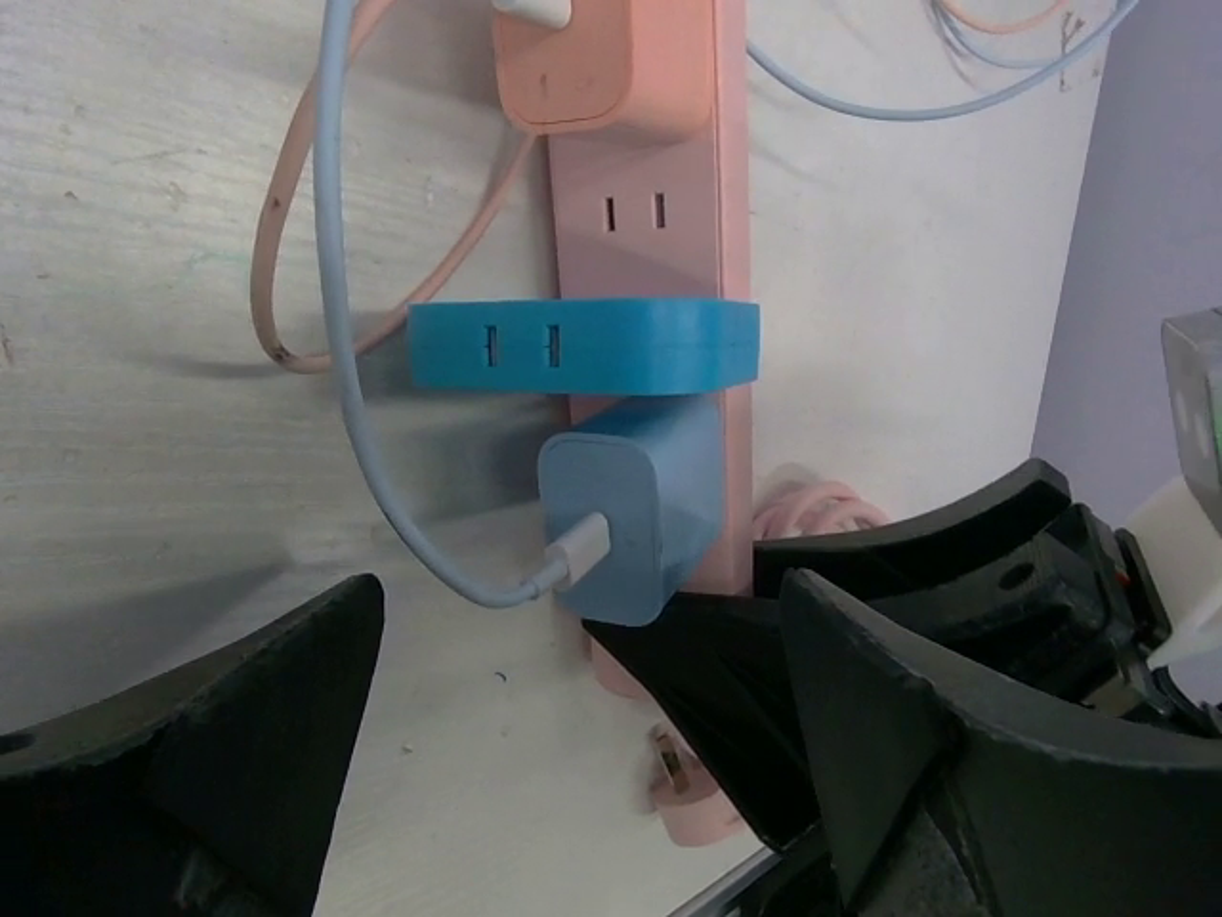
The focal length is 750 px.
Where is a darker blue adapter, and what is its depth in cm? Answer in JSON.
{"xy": [583, 348], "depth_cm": 12.6}
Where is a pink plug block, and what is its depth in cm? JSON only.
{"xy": [568, 67], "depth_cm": 13.6}
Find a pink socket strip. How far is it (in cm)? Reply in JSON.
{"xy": [640, 230], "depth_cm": 16.9}
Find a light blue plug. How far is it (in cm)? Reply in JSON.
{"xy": [631, 526], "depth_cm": 14.9}
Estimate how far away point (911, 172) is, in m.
0.332
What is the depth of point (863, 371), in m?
0.333
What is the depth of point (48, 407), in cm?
12.3
